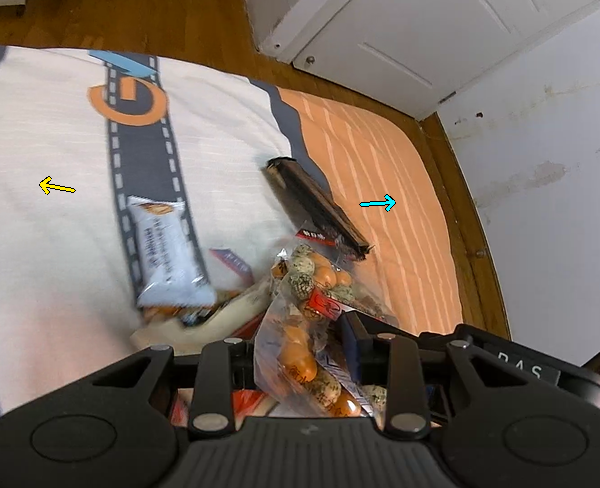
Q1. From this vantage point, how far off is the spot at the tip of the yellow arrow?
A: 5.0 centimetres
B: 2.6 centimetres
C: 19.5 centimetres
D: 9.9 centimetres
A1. C

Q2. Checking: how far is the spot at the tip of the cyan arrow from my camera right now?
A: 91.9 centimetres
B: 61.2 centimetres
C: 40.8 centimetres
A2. C

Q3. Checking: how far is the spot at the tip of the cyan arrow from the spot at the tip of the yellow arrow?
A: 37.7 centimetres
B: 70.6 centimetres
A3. A

